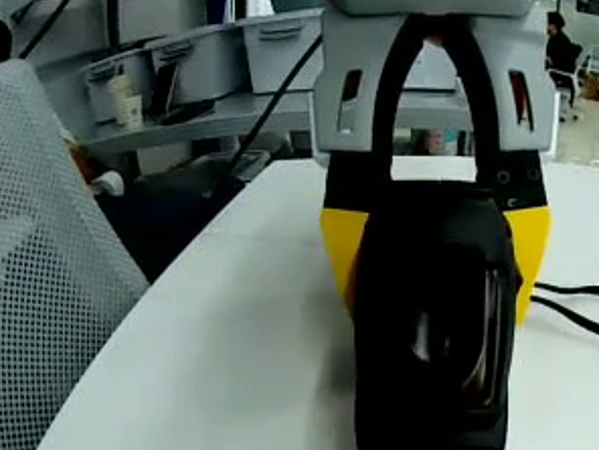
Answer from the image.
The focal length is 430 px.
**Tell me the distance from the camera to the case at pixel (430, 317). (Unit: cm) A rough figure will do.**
10 cm.

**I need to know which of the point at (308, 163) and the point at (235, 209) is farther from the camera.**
The point at (308, 163).

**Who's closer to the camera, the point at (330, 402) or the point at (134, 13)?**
The point at (330, 402).

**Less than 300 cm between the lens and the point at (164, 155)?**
Yes.

